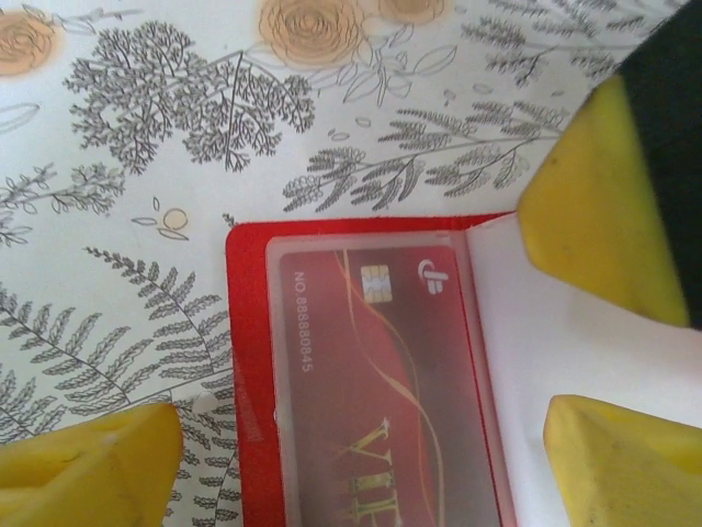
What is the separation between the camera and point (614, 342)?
10.3 centimetres

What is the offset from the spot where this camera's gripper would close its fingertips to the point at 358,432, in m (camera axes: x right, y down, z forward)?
(-0.001, 0.011, 0.021)

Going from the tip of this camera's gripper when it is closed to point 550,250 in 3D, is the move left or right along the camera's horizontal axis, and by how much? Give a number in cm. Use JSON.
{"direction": "right", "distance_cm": 3.4}

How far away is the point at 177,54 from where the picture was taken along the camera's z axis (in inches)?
6.04

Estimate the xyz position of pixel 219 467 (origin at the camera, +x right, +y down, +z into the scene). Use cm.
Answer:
(-3.8, 5.7, 12.0)

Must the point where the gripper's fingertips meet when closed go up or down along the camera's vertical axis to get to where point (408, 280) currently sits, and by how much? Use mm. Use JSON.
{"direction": "up", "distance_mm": 29}

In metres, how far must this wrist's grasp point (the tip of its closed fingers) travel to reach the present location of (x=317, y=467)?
0.028

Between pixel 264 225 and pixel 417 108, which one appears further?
pixel 417 108

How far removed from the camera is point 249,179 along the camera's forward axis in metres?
0.143

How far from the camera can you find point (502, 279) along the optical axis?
0.130m

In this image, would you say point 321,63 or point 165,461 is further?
point 321,63

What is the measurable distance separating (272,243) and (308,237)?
11 millimetres

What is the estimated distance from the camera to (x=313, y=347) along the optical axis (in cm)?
11.8

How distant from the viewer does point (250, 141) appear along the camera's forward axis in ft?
0.481

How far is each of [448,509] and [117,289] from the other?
11.5 centimetres

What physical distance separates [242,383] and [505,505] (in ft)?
0.261

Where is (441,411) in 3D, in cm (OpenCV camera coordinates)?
(2.4, 4.1, 11.9)

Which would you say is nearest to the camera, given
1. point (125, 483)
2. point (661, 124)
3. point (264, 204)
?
point (661, 124)

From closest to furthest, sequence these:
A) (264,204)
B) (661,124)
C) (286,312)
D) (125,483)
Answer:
(661,124), (125,483), (286,312), (264,204)

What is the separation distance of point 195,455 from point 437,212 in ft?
0.345

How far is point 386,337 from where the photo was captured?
122 millimetres

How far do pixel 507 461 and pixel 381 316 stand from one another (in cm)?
5.4

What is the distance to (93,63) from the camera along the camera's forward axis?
15.0 centimetres

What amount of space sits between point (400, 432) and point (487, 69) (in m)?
0.134

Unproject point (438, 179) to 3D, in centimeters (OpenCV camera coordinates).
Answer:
(2.9, -2.9, 14.8)

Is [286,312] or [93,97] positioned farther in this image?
[93,97]

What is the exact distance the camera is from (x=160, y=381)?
12.4 cm
